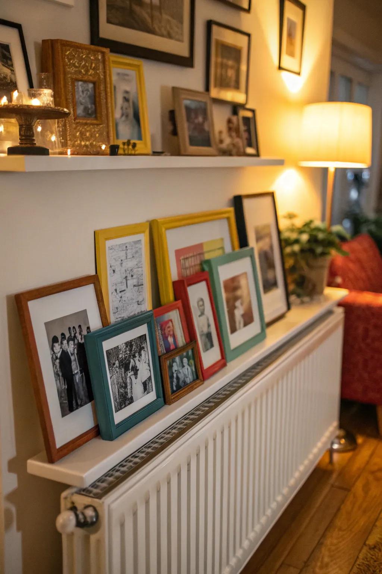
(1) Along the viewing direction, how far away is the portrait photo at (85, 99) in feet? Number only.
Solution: 6.7
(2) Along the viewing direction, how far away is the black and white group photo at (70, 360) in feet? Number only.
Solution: 6.6
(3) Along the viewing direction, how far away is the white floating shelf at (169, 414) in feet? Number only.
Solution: 7.2
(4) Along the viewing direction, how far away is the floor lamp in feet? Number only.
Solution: 10.8
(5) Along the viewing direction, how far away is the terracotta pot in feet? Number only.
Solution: 10.9
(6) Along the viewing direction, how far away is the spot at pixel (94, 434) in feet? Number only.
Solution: 6.8
